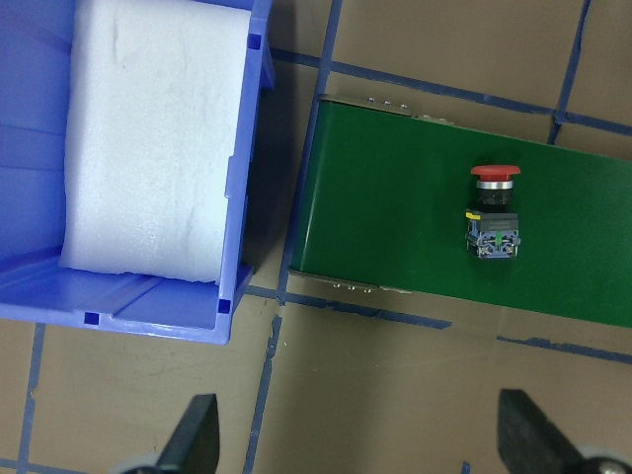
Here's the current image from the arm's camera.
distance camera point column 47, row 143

40.0 cm.

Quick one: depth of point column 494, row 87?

46.2 cm.

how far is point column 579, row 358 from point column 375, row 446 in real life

24.4 cm.

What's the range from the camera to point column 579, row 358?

50.4 cm.

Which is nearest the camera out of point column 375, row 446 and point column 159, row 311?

Point column 159, row 311.

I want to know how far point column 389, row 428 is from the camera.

50.4 cm.

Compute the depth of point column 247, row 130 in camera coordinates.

32.6 cm.

